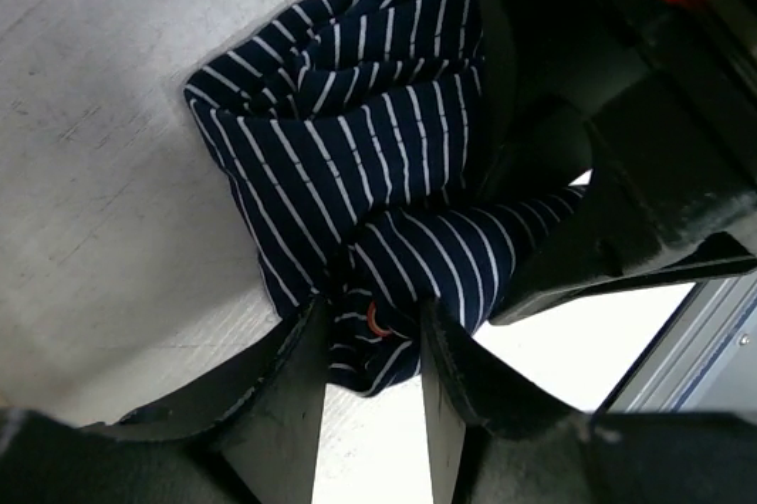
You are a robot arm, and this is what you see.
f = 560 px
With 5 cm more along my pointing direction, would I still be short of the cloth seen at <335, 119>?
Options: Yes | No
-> No
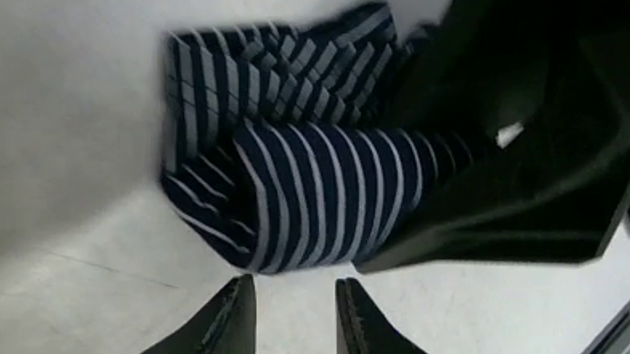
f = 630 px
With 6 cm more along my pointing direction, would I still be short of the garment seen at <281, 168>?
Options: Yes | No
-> No
